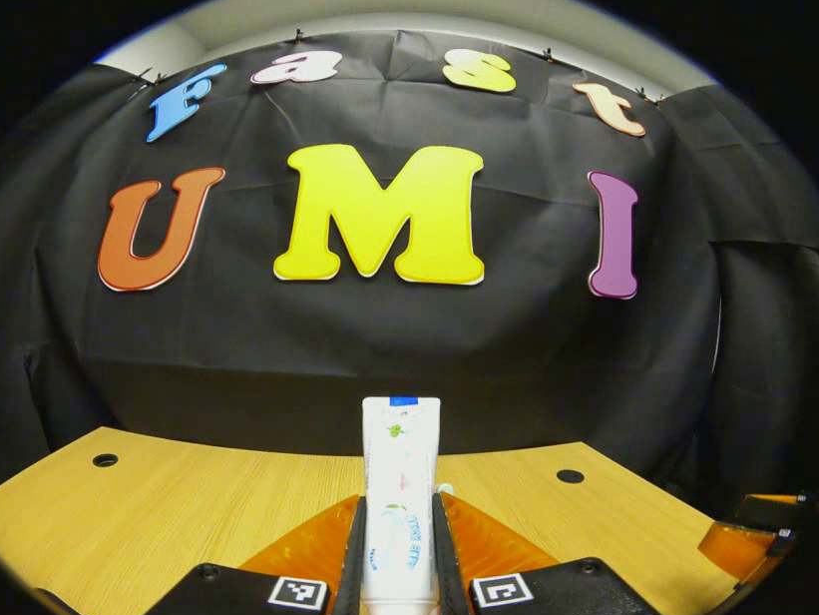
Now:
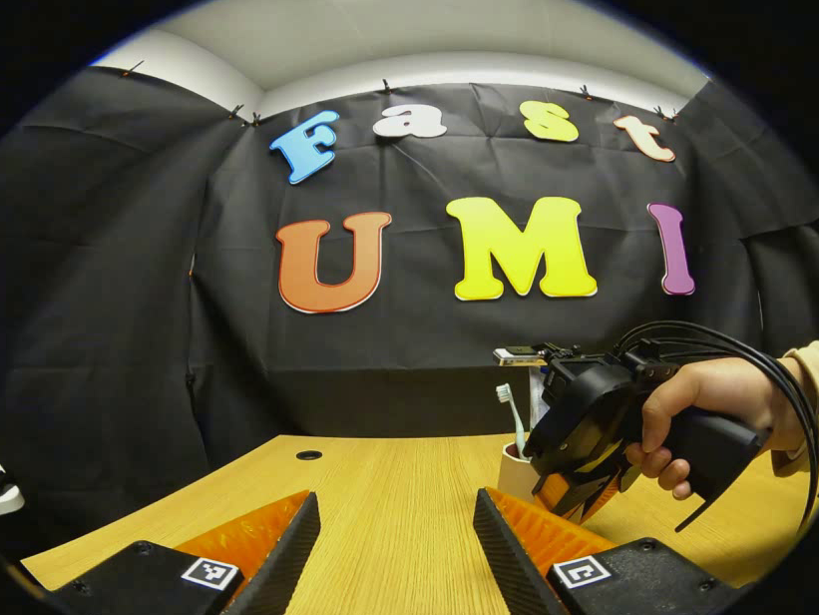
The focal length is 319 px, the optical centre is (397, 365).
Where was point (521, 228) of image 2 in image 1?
[384, 184]
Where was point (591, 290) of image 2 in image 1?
[474, 276]
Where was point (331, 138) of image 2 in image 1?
[205, 90]
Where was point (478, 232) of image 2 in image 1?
[320, 187]
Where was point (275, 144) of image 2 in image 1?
[155, 102]
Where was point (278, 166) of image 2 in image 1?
[146, 124]
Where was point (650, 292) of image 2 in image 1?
[568, 289]
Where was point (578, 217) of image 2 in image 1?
[476, 174]
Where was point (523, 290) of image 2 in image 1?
[368, 269]
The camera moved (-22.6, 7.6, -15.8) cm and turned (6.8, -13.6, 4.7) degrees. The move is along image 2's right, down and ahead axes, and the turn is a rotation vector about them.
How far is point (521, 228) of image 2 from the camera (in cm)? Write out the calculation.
Same point in image 1: (384, 184)
Lens distortion: too large to triangulate
Depth ~ 65.0 cm
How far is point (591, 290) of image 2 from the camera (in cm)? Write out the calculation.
Same point in image 1: (474, 276)
Lens distortion: too large to triangulate
Depth ~ 63.4 cm
